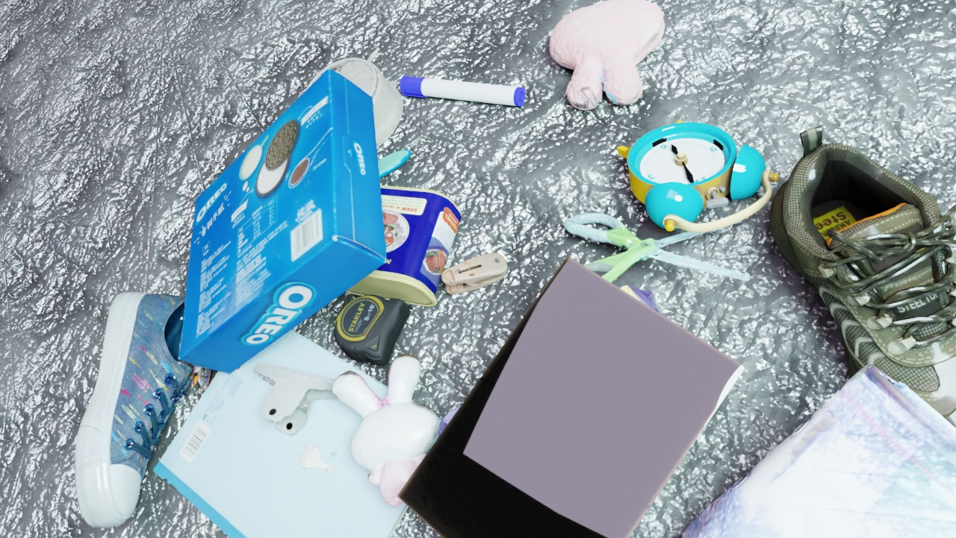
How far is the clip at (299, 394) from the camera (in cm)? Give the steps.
Edge pixels: (265, 397), (334, 397)
Actual size parallel to the image plane ≈ 6.2 cm
Size in the image = 334 - 265 = 69 px
Focal length ≈ 690 px
Depth = focal length · actual size / size in the image = 690 · 6.2 / 69 = 62.0 cm
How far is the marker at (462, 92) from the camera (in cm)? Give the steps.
Edge pixels: (399, 85), (525, 97)
Actual size parallel to the image plane ≈ 13.1 cm
Size in the image = √((525 - 399)² + (97 - 85)²) = 127 px
Depth = focal length · actual size / size in the image = 690 · 13.1 / 127 = 71.2 cm
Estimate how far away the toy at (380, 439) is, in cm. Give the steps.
Edge pixels: (352, 371), (392, 506)
Actual size parallel to the image plane ≈ 11.4 cm
Size in the image = √((392 - 352)² + (506 - 371)²) = 141 px
Depth = focal length · actual size / size in the image = 690 · 11.4 / 141 = 55.8 cm
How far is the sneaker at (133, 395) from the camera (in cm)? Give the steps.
Edge pixels: (163, 294), (102, 527)
Actual size parallel to the image plane ≈ 23.2 cm
Size in the image = √((163 - 102)² + (527 - 294)²) = 241 px
Depth = focal length · actual size / size in the image = 690 · 23.2 / 241 = 66.4 cm
